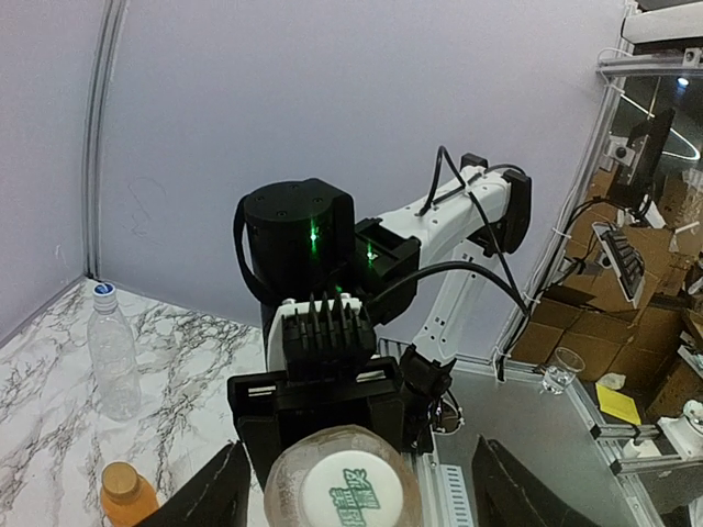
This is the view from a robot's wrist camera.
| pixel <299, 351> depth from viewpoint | 14.2 centimetres |
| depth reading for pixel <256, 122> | 64.2 centimetres |
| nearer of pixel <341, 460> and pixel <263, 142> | pixel <341, 460> |
